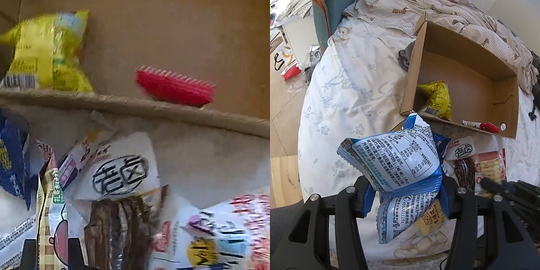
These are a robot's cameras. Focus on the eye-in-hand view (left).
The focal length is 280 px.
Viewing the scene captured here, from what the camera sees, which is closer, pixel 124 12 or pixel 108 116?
pixel 108 116

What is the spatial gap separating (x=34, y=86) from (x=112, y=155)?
0.087 metres

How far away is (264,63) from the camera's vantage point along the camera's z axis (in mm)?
242

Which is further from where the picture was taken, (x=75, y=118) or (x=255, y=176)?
(x=75, y=118)

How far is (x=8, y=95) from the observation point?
0.193 meters

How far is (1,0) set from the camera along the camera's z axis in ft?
0.794

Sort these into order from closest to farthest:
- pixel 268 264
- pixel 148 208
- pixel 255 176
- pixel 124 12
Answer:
pixel 268 264, pixel 148 208, pixel 255 176, pixel 124 12

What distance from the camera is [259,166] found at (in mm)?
214

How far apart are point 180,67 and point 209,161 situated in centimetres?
9.0

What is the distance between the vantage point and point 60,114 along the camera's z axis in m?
0.236

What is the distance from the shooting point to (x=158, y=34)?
25.8 centimetres

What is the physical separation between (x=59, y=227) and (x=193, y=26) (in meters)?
0.230

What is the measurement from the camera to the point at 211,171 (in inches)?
8.50

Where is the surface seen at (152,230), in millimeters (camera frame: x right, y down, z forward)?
(14, 62, 178)

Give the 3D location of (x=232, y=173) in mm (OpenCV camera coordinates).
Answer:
(81, 28, 213)

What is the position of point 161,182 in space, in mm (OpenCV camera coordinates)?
(22, 36, 213)

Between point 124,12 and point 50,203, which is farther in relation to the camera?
point 124,12

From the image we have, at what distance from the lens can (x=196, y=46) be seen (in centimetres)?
25.3

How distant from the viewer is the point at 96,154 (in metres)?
0.214

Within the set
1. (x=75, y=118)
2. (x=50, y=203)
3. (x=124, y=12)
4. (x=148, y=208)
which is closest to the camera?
(x=50, y=203)

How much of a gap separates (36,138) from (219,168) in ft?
0.512

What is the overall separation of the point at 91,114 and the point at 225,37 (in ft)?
0.501

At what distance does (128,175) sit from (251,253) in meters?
0.103
